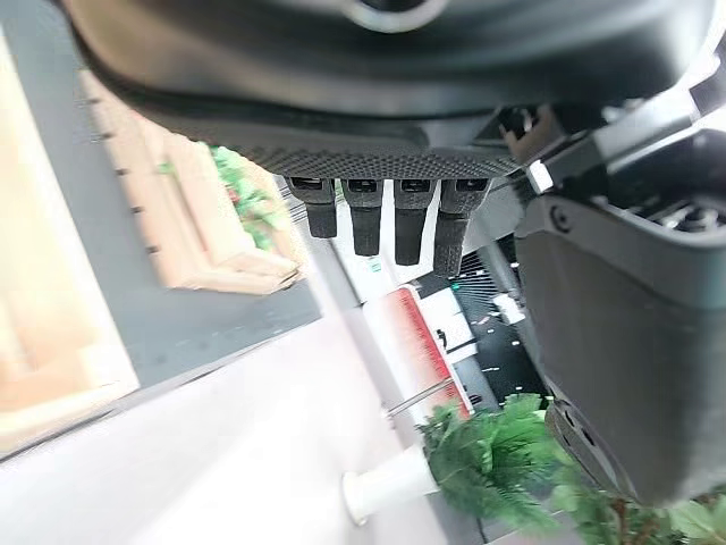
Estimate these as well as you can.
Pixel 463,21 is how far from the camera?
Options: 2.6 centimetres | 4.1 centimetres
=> 4.1 centimetres
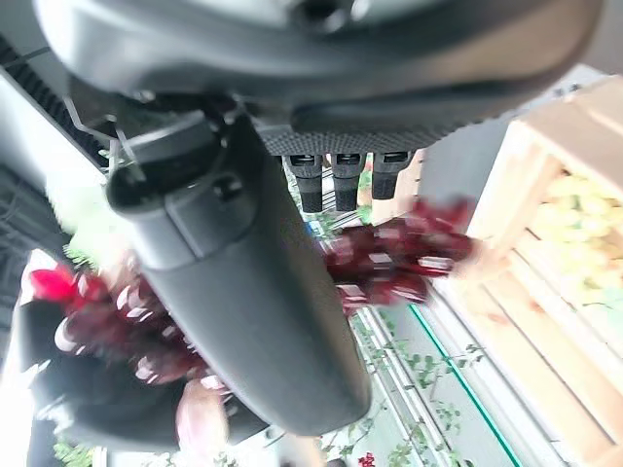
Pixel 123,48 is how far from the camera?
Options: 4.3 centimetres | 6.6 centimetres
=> 4.3 centimetres
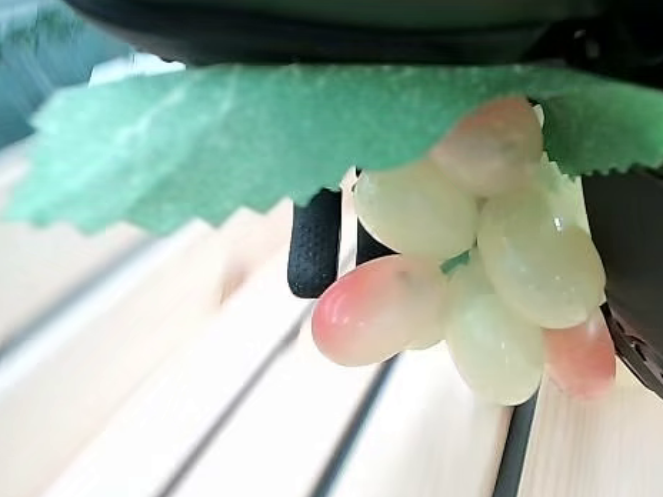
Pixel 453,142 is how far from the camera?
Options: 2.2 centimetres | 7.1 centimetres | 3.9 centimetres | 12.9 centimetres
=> 7.1 centimetres
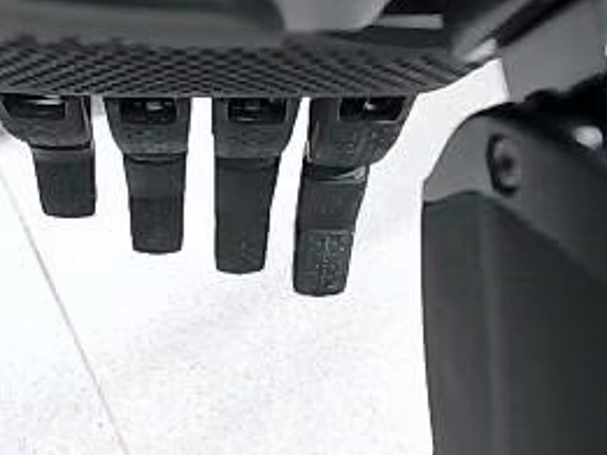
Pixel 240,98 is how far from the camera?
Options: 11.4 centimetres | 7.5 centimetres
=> 11.4 centimetres
